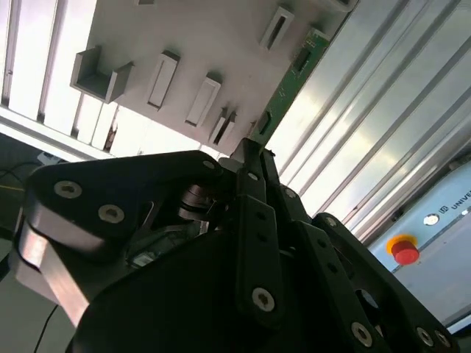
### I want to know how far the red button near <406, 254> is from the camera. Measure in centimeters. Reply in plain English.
The red button near <406, 254> has a depth from the camera of 34.9 centimeters.

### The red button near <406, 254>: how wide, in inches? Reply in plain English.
The red button near <406, 254> has a width of 1.1 inches.

